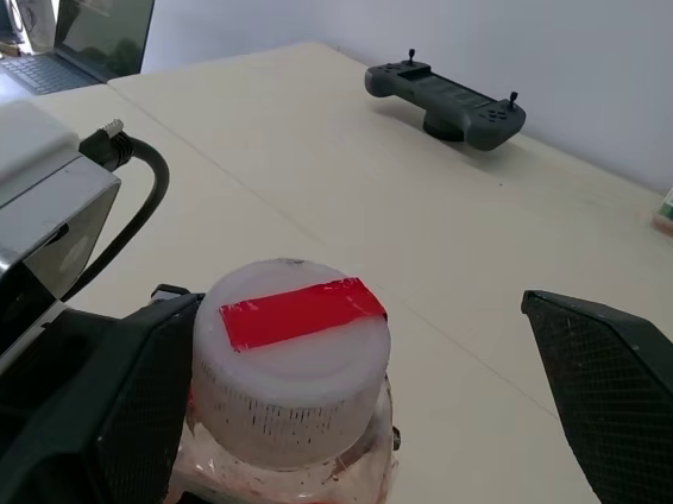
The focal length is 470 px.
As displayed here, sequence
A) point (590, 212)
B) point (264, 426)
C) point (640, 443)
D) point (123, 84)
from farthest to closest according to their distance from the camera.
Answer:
point (123, 84) → point (590, 212) → point (264, 426) → point (640, 443)

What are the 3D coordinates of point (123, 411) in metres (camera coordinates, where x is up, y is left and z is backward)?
(-0.022, 0.029, -0.061)

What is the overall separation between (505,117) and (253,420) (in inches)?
20.81

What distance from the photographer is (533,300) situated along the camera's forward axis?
3.91 inches

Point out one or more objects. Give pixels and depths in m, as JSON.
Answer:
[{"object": "bottle", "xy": [289, 382], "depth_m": 0.084}]

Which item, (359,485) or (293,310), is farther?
(359,485)

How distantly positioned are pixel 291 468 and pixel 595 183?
22.80 inches

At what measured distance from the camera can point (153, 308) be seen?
86mm

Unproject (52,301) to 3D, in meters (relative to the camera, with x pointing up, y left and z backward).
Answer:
(-0.013, 0.076, -0.121)

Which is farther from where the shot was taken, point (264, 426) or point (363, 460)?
point (363, 460)

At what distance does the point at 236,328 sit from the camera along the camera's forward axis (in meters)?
0.084

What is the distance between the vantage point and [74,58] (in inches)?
40.86

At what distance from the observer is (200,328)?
0.085m

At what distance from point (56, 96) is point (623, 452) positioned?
69.8cm

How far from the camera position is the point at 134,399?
0.064 meters

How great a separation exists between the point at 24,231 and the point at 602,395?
0.351 feet

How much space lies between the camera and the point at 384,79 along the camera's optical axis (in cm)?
60.4

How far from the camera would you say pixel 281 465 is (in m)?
0.095
